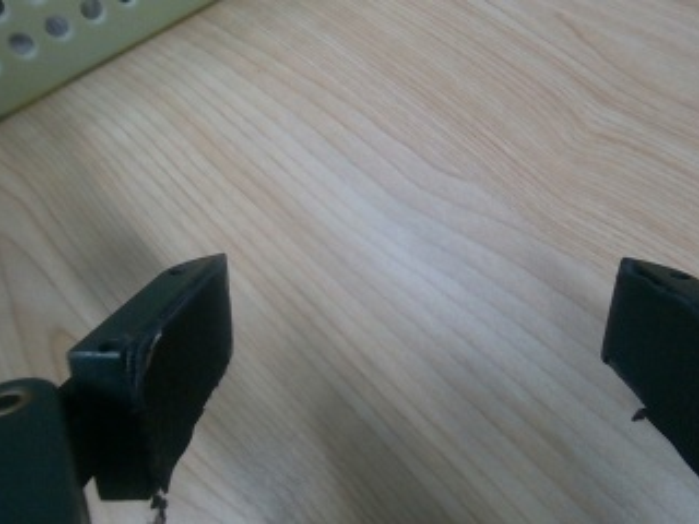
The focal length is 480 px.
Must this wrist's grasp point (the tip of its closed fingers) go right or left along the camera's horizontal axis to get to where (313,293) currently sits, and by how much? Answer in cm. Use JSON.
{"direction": "left", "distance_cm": 2.5}

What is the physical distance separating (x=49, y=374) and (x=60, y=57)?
13.4 cm

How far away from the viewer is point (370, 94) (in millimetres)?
187

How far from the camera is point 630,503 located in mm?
109

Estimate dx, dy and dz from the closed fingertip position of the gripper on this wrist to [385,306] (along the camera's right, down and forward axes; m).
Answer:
(-0.003, 0.007, 0.029)

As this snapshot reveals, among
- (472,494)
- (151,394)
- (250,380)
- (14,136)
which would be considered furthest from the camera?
(14,136)

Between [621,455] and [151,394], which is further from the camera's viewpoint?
[621,455]

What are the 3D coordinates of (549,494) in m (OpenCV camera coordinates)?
(0.048, 0.056, 0.112)

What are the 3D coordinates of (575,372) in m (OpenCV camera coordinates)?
(0.061, 0.030, 0.125)

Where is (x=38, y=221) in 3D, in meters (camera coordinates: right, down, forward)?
(-0.110, -0.014, 0.172)

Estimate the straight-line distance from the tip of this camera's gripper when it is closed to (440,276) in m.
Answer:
0.035

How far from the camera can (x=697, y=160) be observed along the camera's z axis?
154 mm

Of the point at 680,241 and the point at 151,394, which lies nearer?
the point at 151,394

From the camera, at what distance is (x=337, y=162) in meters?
0.171

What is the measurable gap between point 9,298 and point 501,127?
0.579ft

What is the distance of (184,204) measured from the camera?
16.9cm

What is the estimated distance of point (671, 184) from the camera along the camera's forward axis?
0.151m

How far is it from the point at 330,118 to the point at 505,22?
90 millimetres

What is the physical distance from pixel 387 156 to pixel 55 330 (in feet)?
0.398

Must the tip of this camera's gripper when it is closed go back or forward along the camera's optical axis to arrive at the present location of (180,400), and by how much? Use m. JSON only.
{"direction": "back", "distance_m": 0.037}

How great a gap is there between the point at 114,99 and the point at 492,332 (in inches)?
6.98

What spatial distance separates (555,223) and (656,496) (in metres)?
0.079

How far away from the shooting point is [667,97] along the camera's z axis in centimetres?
17.0

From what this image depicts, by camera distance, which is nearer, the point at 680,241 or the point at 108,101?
the point at 680,241

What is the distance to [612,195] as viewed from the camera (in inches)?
5.96

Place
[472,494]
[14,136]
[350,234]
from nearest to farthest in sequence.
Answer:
1. [472,494]
2. [350,234]
3. [14,136]

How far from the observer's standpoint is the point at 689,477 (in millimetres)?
110
